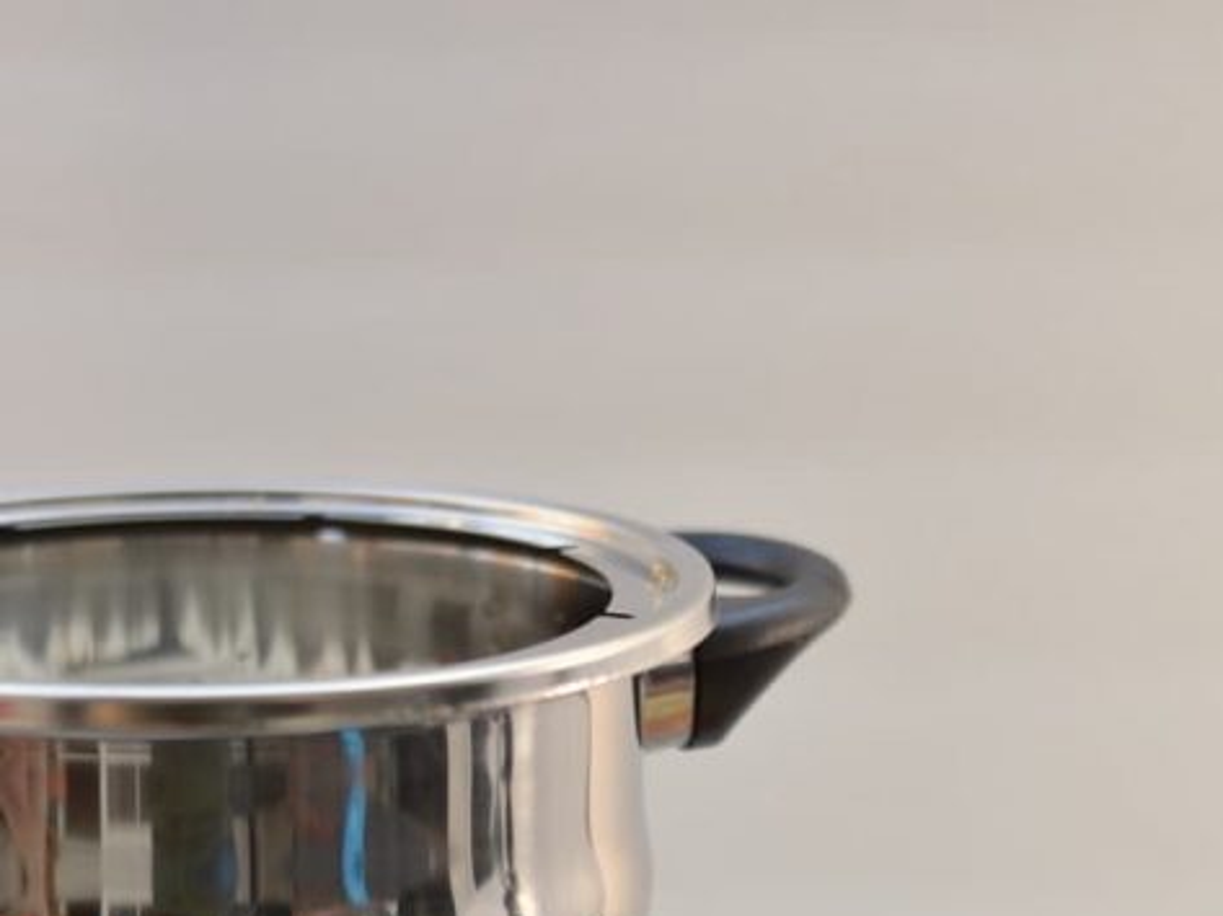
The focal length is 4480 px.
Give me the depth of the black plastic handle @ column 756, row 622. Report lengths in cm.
72.9
